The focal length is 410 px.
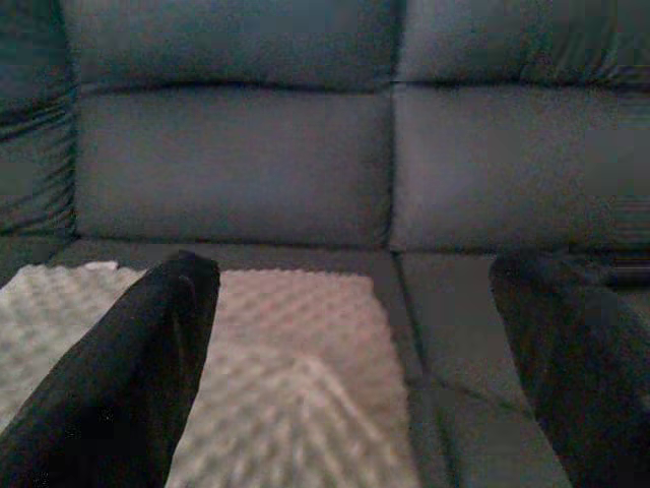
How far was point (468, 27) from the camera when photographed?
55.3 centimetres

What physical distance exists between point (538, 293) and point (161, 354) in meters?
0.070

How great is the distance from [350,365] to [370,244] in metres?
0.255

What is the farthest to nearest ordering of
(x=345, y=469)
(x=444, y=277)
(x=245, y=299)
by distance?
1. (x=444, y=277)
2. (x=245, y=299)
3. (x=345, y=469)

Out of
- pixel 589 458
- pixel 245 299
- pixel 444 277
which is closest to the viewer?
pixel 589 458

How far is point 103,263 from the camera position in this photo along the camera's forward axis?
54.0cm

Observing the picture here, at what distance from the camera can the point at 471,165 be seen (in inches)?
22.67

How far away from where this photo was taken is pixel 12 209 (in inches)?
24.37

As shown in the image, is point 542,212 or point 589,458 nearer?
point 589,458

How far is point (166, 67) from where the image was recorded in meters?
0.585

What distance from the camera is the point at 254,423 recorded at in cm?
28.7

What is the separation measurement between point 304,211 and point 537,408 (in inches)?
21.00

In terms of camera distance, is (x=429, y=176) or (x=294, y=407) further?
(x=429, y=176)

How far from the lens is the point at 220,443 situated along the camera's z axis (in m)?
0.272

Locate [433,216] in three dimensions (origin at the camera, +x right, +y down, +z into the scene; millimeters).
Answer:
(154, -36, 597)

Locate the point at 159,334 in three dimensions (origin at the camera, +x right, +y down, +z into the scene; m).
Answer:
(-0.027, 0.015, 0.067)

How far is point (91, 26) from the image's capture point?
56.7 cm

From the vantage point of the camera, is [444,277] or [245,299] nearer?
[245,299]

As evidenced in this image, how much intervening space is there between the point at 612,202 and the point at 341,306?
42.9 cm

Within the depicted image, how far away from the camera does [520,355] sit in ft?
0.289

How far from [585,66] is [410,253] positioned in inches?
13.66

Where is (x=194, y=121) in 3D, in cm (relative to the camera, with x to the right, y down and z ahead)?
(-18.9, -17.1, 58.7)

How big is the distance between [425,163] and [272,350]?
1.190 ft
